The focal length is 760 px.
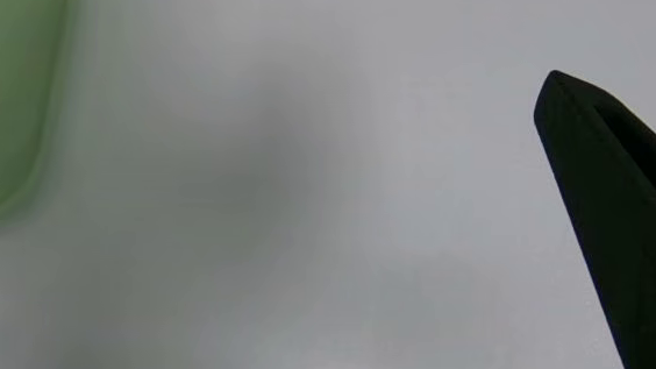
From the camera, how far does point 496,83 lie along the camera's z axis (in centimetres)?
27.6

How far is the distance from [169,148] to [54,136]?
4.1 cm

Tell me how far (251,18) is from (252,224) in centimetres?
7.4

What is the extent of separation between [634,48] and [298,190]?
12.7 cm

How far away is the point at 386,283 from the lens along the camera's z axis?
262 mm

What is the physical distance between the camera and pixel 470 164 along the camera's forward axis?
0.270 metres

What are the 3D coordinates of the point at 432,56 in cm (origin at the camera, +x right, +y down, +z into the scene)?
(3.5, -4.5, 27.4)

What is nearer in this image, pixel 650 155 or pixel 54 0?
pixel 650 155

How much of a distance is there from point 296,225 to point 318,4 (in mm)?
80

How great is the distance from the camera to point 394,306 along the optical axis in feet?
0.856

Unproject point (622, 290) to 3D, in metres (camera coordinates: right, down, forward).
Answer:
(0.035, 0.013, 0.102)

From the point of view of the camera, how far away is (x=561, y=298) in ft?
0.880

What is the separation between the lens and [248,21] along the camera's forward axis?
267mm

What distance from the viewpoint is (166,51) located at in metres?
0.262

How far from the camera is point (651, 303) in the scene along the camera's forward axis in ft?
0.316

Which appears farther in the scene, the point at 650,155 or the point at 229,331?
the point at 229,331

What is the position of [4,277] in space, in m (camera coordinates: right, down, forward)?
(-0.110, 0.032, 0.245)

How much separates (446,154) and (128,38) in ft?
0.386

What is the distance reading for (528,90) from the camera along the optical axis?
27.7 cm

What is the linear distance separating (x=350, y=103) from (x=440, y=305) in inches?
2.90
